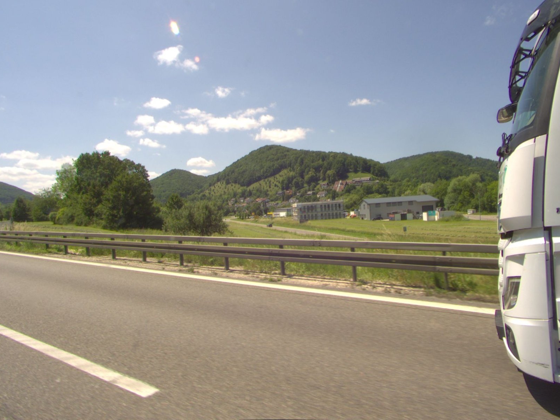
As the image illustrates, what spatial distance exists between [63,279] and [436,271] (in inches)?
355

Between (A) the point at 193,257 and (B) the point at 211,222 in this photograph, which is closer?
(A) the point at 193,257

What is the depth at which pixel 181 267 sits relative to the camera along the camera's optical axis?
35.3 ft

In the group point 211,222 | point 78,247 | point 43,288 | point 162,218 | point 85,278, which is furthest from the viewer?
point 162,218

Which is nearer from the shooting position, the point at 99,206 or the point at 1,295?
the point at 1,295

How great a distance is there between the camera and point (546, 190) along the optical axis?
2.69m

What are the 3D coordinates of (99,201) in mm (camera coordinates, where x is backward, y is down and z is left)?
(-64845, -1557, 34087)

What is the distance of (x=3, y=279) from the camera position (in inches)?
349

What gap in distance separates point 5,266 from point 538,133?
14.4 metres

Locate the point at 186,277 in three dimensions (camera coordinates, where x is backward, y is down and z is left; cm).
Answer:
(-905, 171, 247)

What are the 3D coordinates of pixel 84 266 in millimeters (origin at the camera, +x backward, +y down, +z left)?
(-11234, 1792, 6436)

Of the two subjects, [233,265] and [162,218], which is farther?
[162,218]

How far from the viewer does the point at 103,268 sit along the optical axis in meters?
10.8

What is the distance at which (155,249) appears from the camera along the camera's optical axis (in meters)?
11.6

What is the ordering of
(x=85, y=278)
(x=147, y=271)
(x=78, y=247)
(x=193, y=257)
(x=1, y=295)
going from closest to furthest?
(x=1, y=295) → (x=85, y=278) → (x=147, y=271) → (x=193, y=257) → (x=78, y=247)

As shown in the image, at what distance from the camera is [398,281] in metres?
8.13

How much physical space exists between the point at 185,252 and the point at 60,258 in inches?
257

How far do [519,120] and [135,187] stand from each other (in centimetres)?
6272

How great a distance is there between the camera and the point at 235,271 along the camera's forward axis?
10.1m

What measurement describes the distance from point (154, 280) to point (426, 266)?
21.2ft

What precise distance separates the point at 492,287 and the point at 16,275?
11.5m

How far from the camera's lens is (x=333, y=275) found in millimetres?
8997

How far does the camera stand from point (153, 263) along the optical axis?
12.1m
